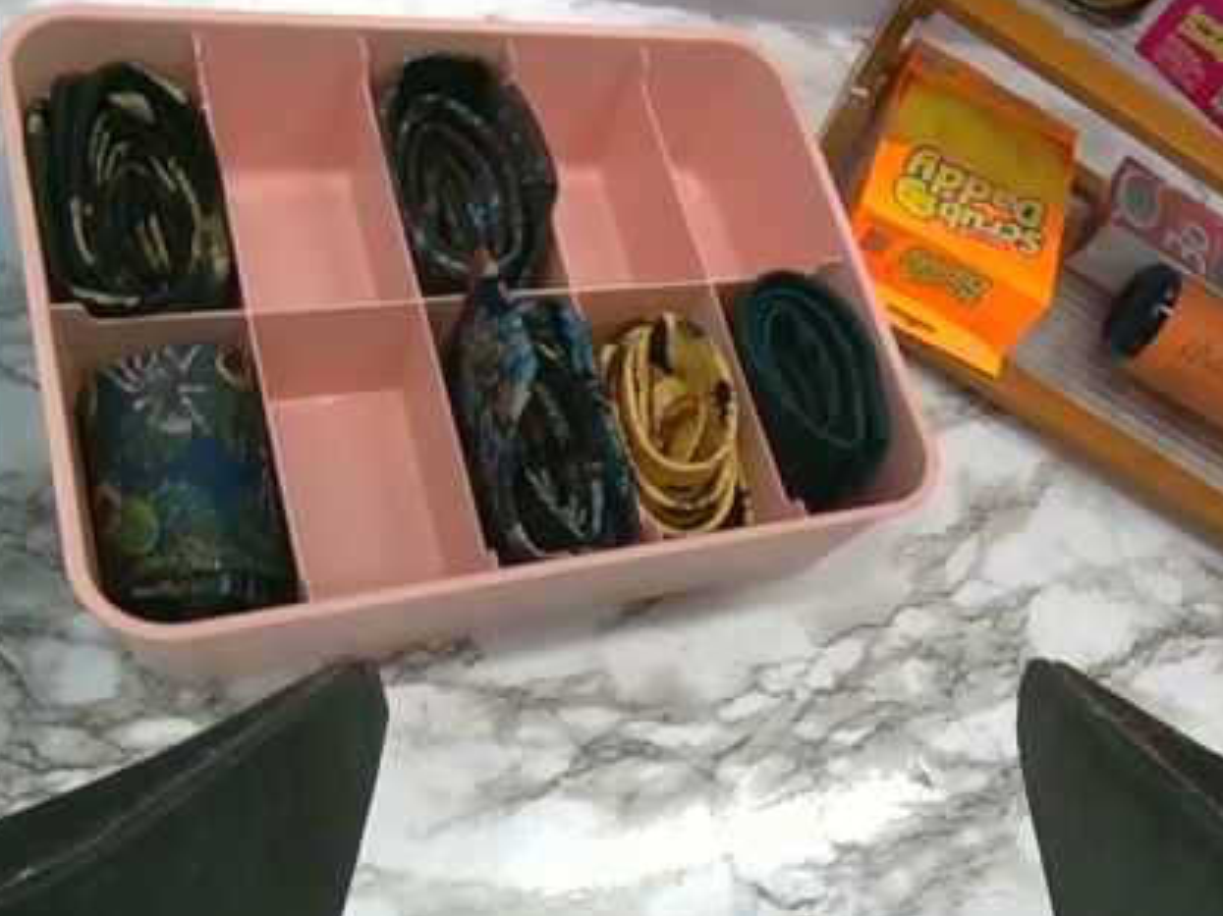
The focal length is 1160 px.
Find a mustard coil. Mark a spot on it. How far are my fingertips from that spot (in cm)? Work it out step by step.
Where the fingertips would meet: pixel (692, 693), depth ≈ 14.9 cm
Mustard coil: pixel (676, 422), depth ≈ 44.7 cm
Ahead = object depth − fingertip depth = 44.7 − 14.9 = 29.8 cm
Right of the fingertips ≈ -1.9 cm
Down from the fingertips ≈ -6.7 cm
Total distance = √(ahead² + right² + down²) = √(29.8² + (-1.9)² + (-6.7)²) = 30.6 cm
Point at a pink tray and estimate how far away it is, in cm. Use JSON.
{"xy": [470, 599], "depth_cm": 38.5}
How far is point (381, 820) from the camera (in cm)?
41.3
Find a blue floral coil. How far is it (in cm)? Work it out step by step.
Position in the image: (181, 472)
Opposite edges: (157, 349), (205, 616)
Size in pixels = √((205 − 157)² + (616 − 349)²) = 271 px
True size ≈ 8.6 cm
Depth = focal length × true size / size in pixels = 1160 × 8.6 / 271 = 36.8 cm
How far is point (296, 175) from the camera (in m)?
0.49
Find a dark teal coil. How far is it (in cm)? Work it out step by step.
Position in the image: (814, 378)
Opposite edges: (778, 272), (858, 497)
Size in pixels = √((858 − 778)² + (497 − 272)²) = 239 px
True size ≈ 10.2 cm
Depth = focal length × true size / size in pixels = 1160 × 10.2 / 239 = 49.5 cm
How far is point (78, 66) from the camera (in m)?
0.41
